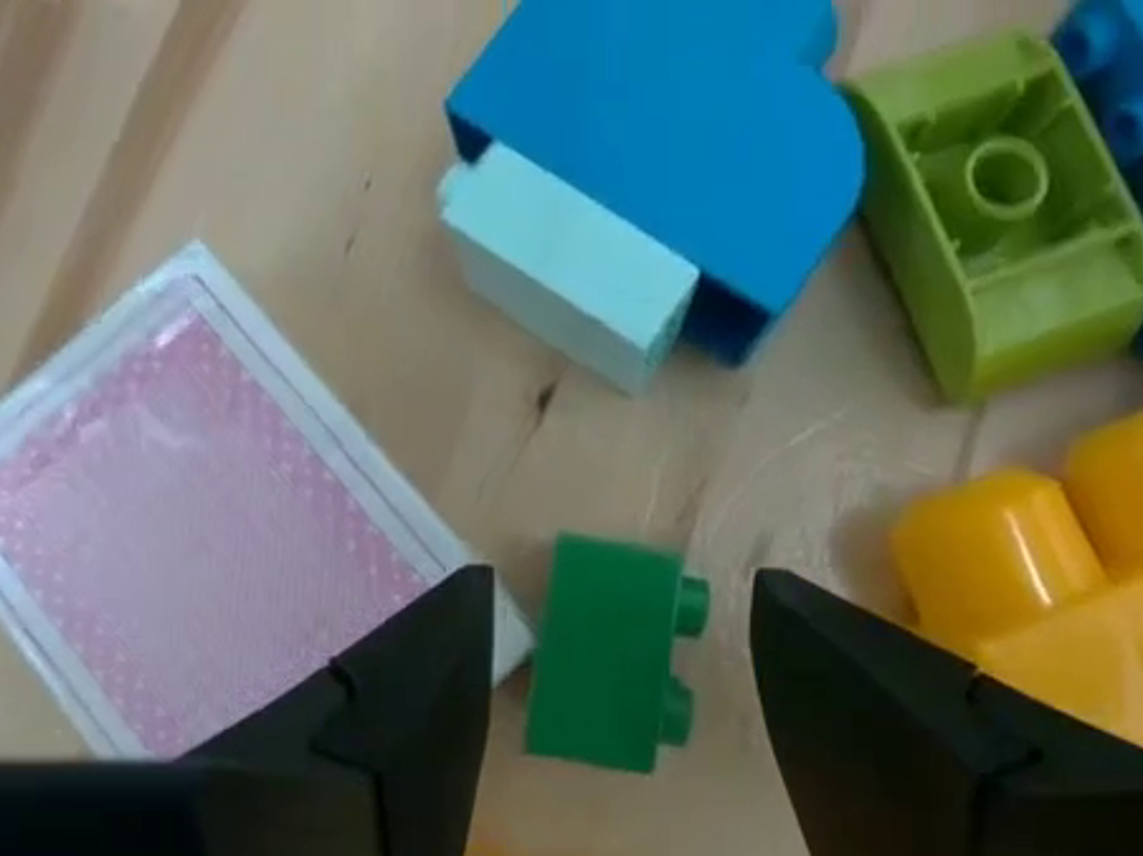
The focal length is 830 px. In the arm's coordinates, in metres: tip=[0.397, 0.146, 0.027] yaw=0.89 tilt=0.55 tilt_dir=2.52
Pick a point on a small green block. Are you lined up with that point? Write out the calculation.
Small green block: at (612, 649)
Going straight down, the gripper lands at: (624, 599)
Offset right in the picture: about -0.002 m
Offset up in the picture: about -0.007 m
Picture right, in the arm's axes = (cos(yaw), sin(yaw)) = (cos(0.89), sin(0.89)) = (0.629, 0.777)
Picture up, in the arm's axes = (-sin(yaw), cos(yaw)) = (-0.777, 0.629)
Move = offset right * picture right + offset up * picture up = -0.002 * (0.629, 0.777) + (-0.007) * (-0.777, 0.629) = (0.004, -0.006) m
Goal = tip + move = (0.397, 0.146) + (0.004, -0.006) = (0.401, 0.140) m
Length of the move = sqrt(0.004^2 + (-0.006)^2) = 0.007 m
Lined up (within 0.02 m)? 0.007 < 0.02, so yes
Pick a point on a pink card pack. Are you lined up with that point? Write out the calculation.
Pink card pack: at (206, 530)
Going straight down, the gripper lands at: (624, 599)
Offset right in the picture: about -0.067 m
Offset up in the picture: about 0.011 m
Picture right, in the arm's axes = (cos(yaw), sin(yaw)) = (cos(0.89), sin(0.89)) = (0.629, 0.777)
Picture up, in the arm's axes = (-sin(yaw), cos(yaw)) = (-0.777, 0.629)
Move = offset right * picture right + offset up * picture up = -0.067 * (0.629, 0.777) + 0.011 * (-0.777, 0.629) = (-0.051, -0.045) m
Goal = tip + move = (0.397, 0.146) + (-0.051, -0.045) = (0.346, 0.101) m
Length of the move = sqrt((-0.051)^2 + (-0.045)^2) = 0.068 m
Lined up (within 0.02 m)? 0.068 >= 0.02, so no
